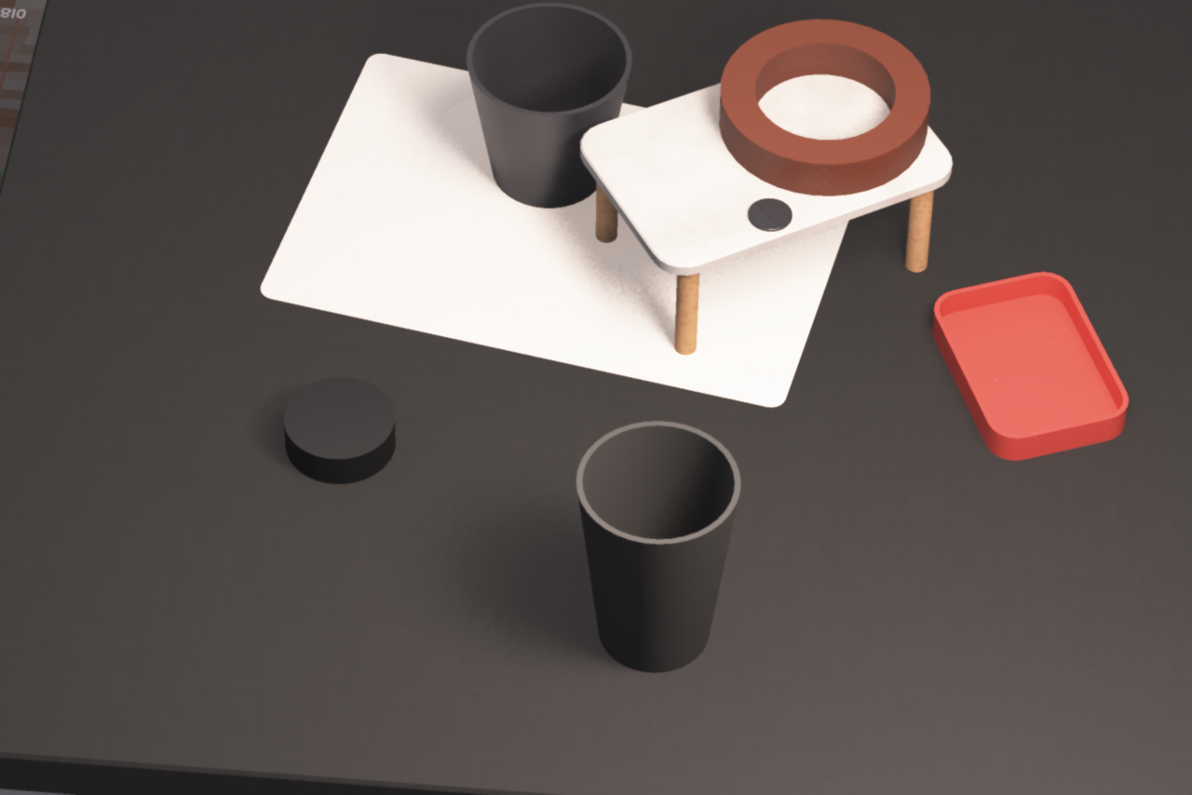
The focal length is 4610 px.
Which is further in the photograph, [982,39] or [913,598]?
[982,39]

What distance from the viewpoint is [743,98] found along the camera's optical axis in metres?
2.478

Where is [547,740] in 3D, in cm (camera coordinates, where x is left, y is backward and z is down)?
(2.4, -230.6, 17.1)

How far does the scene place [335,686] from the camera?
7.637ft

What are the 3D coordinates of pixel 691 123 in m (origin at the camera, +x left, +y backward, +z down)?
(-0.052, -2.499, -0.149)

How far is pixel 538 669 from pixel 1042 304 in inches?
14.71

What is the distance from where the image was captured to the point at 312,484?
95.27 inches

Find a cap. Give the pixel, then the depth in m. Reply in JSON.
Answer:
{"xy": [340, 430], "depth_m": 2.419}

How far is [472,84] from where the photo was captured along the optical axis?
251.4 centimetres

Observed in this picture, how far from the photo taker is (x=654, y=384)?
2.471 metres

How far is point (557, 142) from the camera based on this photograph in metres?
2.510

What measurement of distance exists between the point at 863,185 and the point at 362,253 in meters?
0.283

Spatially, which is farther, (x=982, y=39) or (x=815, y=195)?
(x=982, y=39)

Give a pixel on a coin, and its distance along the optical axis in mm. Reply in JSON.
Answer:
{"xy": [769, 214], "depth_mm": 2450}

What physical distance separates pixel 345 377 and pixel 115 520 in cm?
14.6

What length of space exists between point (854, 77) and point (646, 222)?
0.521 feet

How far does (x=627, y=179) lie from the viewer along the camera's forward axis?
2.470 metres

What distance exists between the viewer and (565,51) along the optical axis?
101.02 inches
